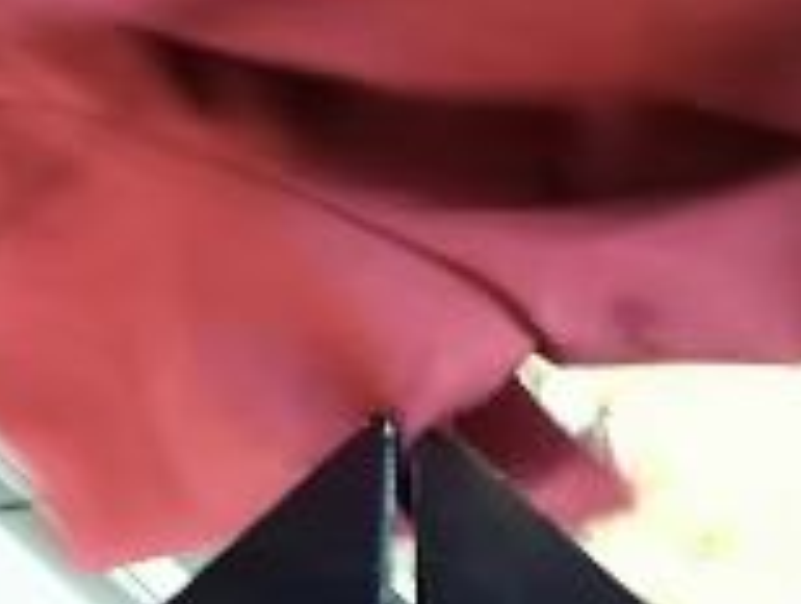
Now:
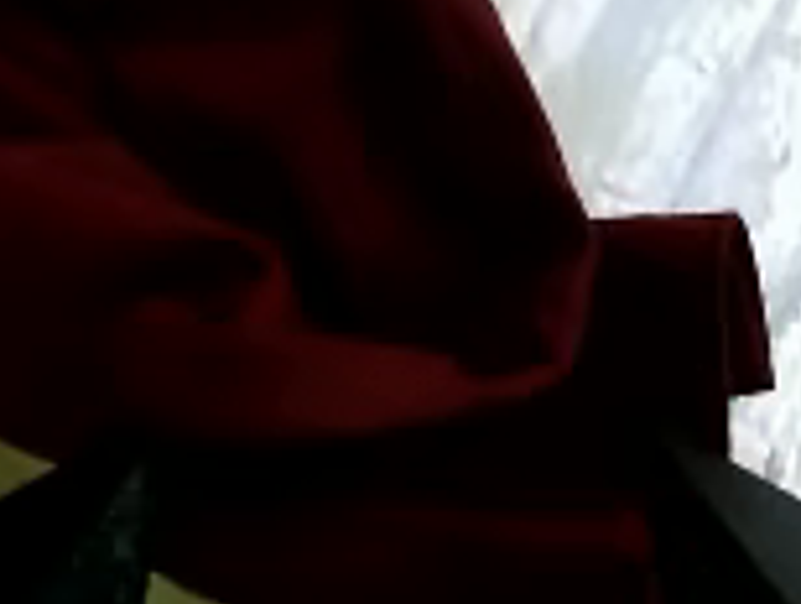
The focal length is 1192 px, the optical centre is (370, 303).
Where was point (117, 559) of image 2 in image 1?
on the gripper
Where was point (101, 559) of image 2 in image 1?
on the gripper
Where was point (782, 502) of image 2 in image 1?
on the gripper
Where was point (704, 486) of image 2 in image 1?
on the gripper
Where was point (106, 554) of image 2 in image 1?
on the gripper
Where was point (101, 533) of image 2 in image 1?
on the gripper
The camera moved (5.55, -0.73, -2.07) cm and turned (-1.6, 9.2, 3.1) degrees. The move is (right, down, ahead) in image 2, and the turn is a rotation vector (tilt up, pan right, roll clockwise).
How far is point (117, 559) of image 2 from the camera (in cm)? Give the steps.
In image 1: it moves with the camera, so can't triangulate
Depth ≈ 14.3 cm
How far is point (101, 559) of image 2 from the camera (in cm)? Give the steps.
In image 1: it moves with the camera, so can't triangulate
Depth ≈ 13.7 cm
